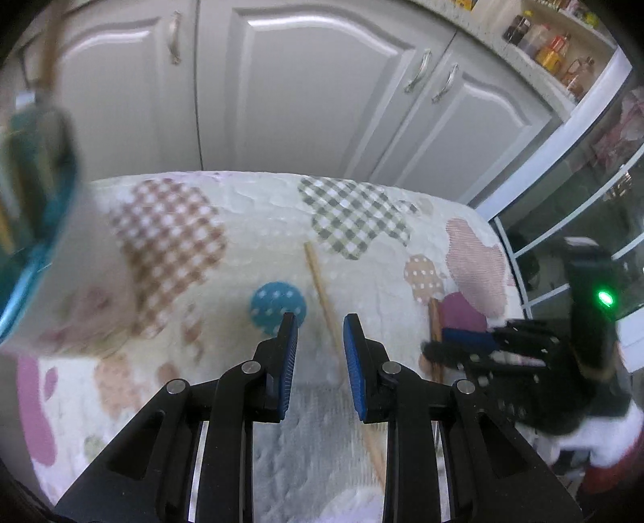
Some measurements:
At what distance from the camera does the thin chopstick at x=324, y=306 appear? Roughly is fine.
approx. 19cm
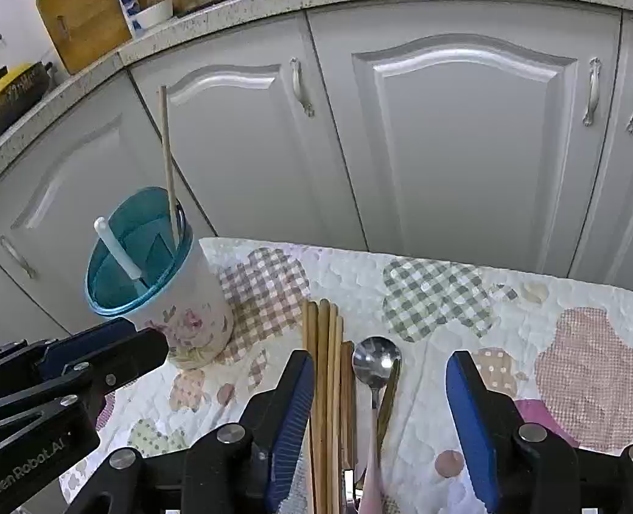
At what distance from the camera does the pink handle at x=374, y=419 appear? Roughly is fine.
approx. 27cm
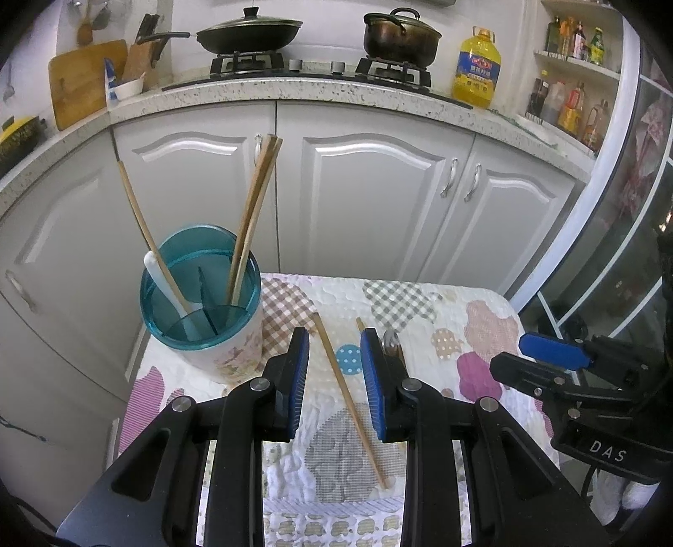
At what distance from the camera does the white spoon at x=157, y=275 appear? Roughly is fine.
approx. 21cm
